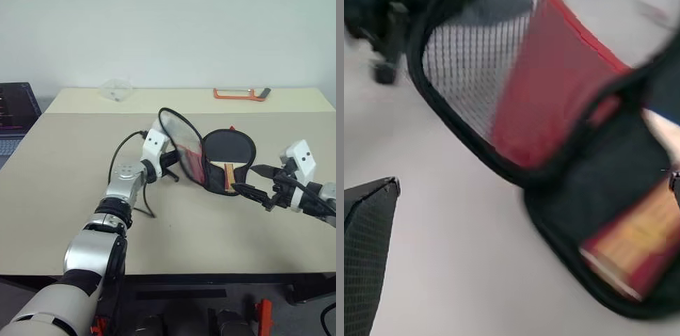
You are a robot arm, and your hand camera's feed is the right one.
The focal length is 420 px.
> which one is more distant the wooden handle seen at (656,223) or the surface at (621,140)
The farther one is the surface at (621,140).
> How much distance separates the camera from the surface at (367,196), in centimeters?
Close to 8.5 centimeters.
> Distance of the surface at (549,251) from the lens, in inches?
11.0 inches or so.
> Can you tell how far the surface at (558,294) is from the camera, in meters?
Roughly 0.260 meters.
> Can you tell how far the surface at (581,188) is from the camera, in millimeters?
Roughly 265 millimeters from the viewpoint.
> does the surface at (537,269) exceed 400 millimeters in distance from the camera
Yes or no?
no
